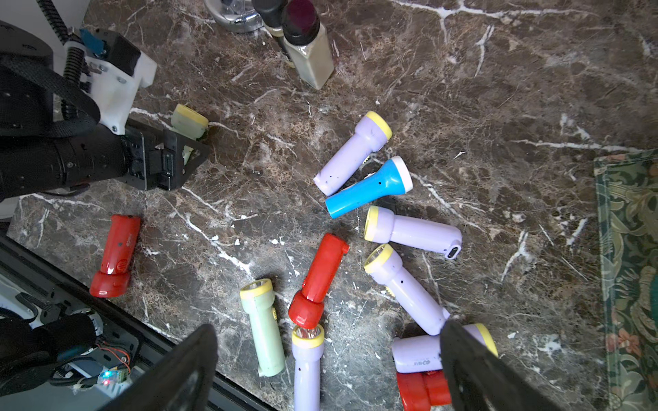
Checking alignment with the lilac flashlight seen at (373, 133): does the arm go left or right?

Right.

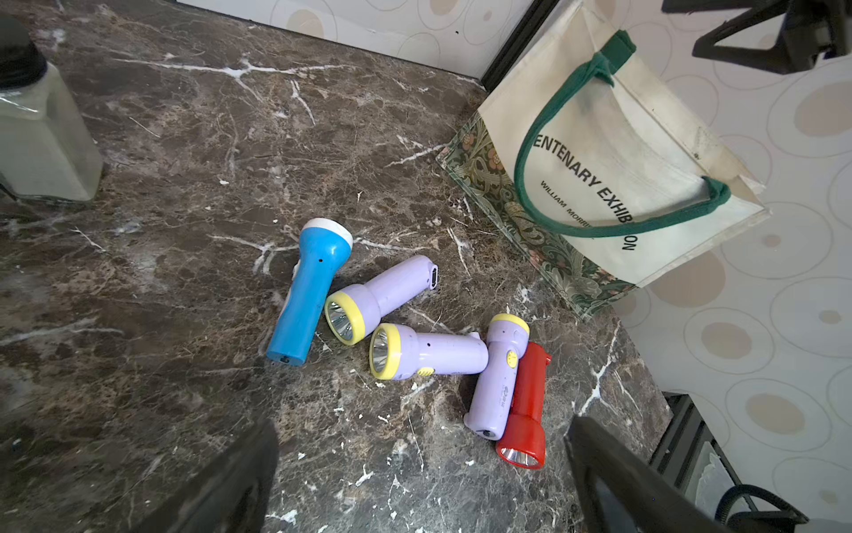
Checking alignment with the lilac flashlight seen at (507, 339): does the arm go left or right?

Right.

